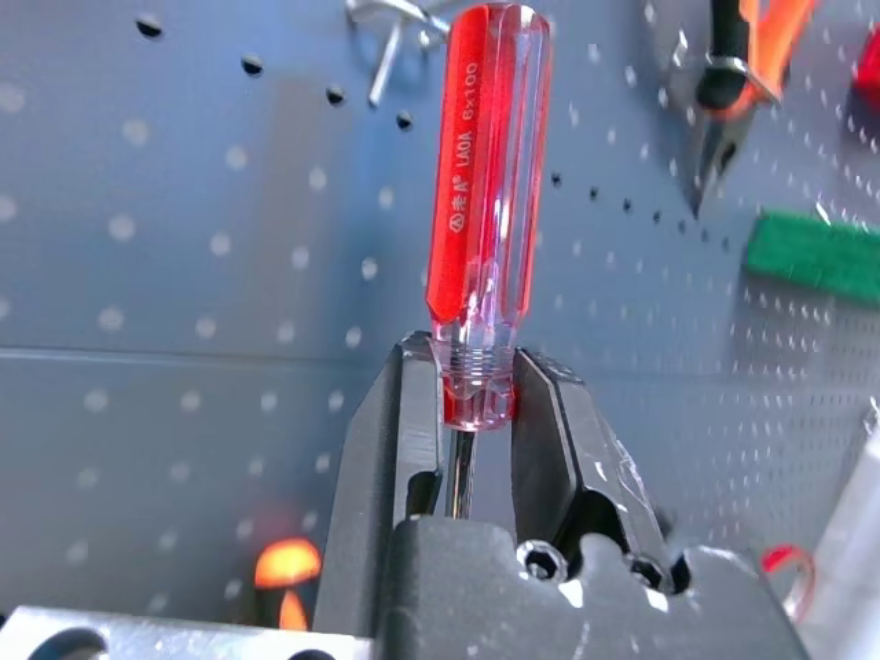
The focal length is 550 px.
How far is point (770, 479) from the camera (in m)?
0.394
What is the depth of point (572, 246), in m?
0.222
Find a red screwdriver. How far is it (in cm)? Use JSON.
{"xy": [488, 191], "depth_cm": 16.7}
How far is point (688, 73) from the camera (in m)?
0.240
